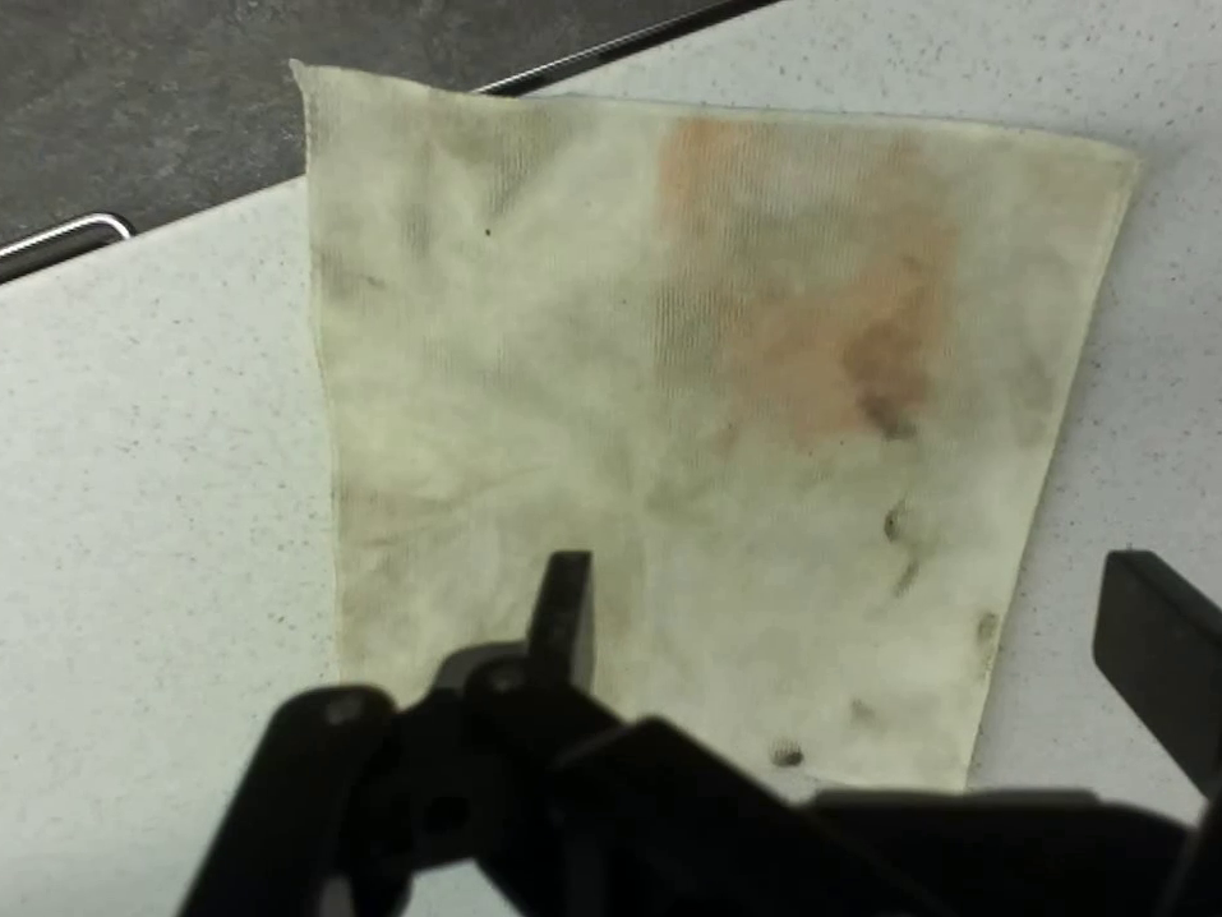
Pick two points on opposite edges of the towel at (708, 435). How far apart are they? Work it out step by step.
Actual size: about 28.4 cm
Opposite edges: (329, 403), (1046, 465)
Apparent size = sqrt((1046 - 329)^2 + (465 - 403)^2) = 720 px
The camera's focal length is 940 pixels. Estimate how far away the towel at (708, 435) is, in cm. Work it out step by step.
Distance from the camera = focal length * actual size / apparent size = 940 * 28.4 / 720 = 37.1 cm
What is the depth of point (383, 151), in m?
0.326
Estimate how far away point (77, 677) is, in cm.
41.9
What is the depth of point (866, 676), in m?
0.417
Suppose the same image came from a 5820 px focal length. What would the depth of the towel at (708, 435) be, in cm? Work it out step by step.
Distance from the camera = focal length * actual size / apparent size = 5820 * 28.4 / 720 = 229.6 cm
